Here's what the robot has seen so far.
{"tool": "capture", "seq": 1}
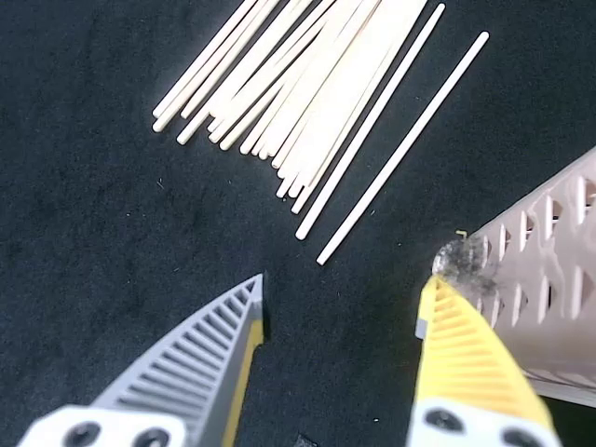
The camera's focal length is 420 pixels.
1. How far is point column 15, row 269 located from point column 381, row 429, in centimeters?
around 21.6 cm
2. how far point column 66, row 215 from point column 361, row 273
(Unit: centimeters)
around 17.4 cm
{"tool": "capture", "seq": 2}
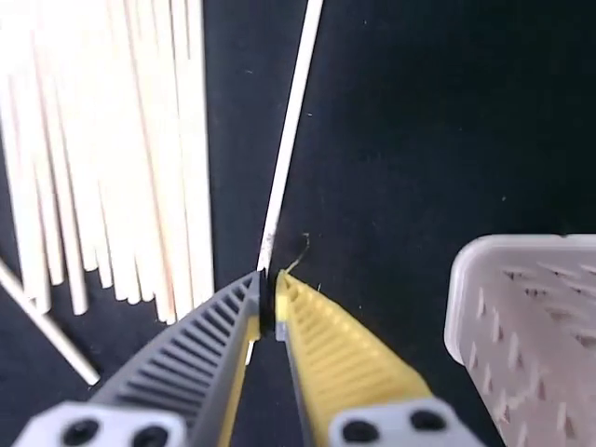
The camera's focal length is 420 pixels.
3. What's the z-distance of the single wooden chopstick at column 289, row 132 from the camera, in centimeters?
around 17.9 cm
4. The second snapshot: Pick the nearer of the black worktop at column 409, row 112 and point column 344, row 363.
point column 344, row 363
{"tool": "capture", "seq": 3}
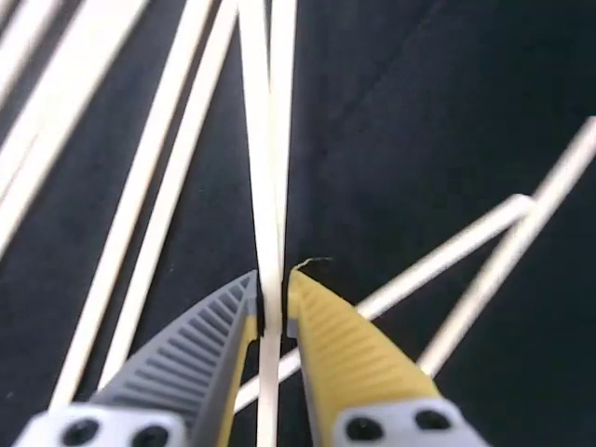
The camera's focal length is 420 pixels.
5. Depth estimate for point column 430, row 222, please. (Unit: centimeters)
around 13.2 cm
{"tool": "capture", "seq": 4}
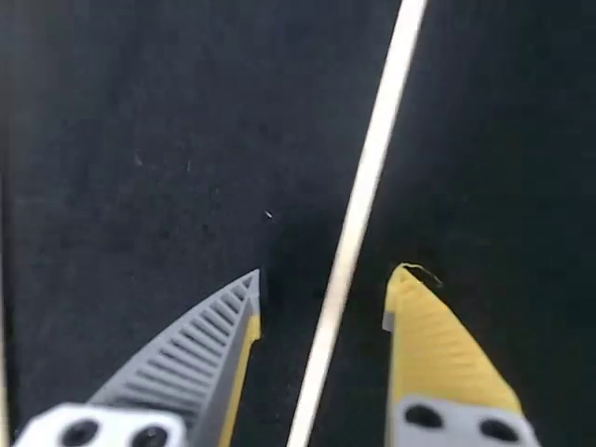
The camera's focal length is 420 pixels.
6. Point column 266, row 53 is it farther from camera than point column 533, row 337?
nope
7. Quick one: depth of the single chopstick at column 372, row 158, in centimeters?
around 11.9 cm
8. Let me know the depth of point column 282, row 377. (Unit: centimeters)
around 13.4 cm
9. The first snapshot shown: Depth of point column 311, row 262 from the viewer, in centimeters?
around 24.1 cm
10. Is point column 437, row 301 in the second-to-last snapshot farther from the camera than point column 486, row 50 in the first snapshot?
nope
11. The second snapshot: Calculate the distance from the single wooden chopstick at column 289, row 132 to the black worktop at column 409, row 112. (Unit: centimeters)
around 5.0 cm
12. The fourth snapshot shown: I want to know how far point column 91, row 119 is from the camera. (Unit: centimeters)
around 11.5 cm
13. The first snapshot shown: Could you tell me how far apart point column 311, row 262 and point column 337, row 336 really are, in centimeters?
around 4.3 cm
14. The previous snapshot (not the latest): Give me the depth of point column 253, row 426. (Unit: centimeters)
around 15.1 cm
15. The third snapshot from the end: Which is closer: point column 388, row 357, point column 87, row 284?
point column 388, row 357
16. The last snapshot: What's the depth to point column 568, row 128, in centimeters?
around 11.8 cm
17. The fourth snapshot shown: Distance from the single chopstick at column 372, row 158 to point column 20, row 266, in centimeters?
around 10.7 cm
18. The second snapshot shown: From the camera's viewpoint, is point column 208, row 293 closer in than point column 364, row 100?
nope
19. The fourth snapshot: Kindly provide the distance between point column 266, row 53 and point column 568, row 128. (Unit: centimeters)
around 8.6 cm
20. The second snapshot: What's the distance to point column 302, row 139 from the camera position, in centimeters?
around 18.1 cm
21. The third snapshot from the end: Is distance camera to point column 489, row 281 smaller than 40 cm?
yep
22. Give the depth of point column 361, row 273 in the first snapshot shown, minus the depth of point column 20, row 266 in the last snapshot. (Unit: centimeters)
11.5 cm
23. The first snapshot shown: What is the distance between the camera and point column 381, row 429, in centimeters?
around 21.8 cm
